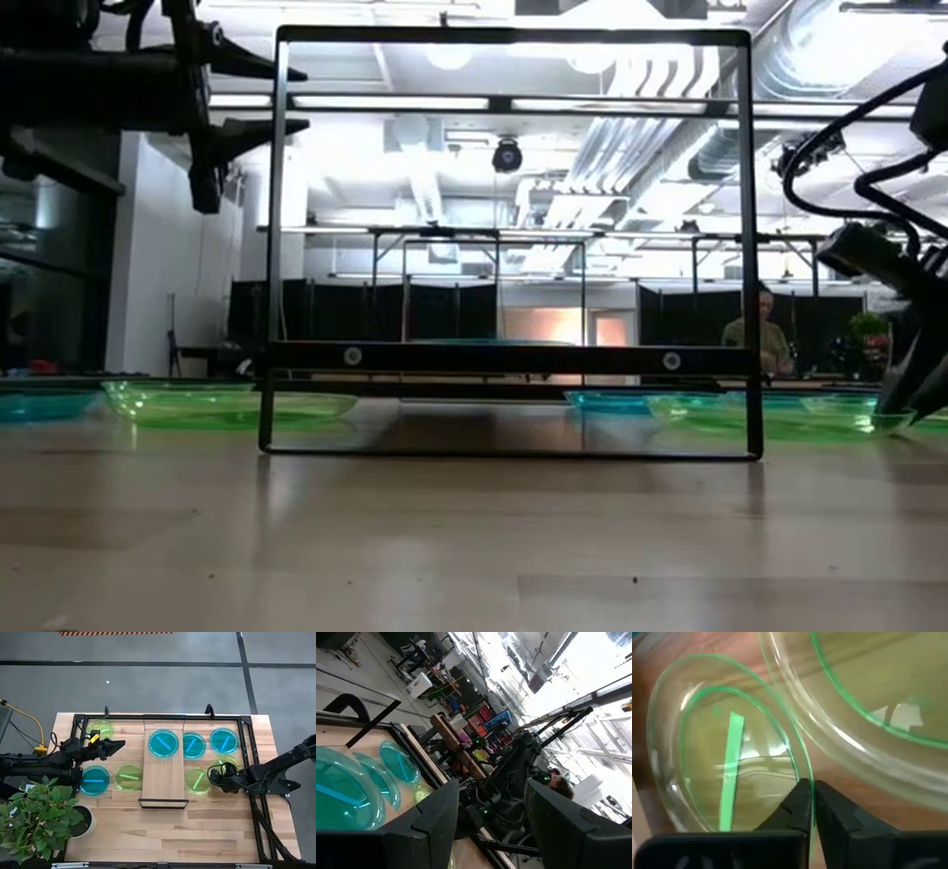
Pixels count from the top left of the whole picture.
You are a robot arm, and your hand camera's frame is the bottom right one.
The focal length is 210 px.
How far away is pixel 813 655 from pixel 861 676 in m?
0.023

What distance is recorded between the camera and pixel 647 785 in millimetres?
220

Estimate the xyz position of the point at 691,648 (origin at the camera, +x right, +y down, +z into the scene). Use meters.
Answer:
(-0.062, -0.065, 0.137)

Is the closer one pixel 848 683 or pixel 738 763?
pixel 848 683

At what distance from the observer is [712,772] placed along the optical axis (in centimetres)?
15.3

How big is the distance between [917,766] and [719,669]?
0.115 m

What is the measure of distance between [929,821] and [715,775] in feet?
0.418

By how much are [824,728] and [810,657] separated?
31mm

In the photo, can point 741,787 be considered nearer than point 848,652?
No

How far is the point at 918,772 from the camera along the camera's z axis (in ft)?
0.255

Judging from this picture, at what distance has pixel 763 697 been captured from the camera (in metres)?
0.113

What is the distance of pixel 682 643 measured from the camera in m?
0.142

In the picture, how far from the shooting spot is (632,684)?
19.3cm

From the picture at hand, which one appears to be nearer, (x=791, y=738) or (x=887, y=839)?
(x=887, y=839)

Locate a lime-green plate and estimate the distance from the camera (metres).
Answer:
[723,757], 0.142 metres

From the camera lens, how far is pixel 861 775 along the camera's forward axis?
9.1 centimetres

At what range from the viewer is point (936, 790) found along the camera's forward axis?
0.076m

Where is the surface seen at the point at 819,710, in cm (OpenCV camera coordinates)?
(1.3, -1.8, 9.6)
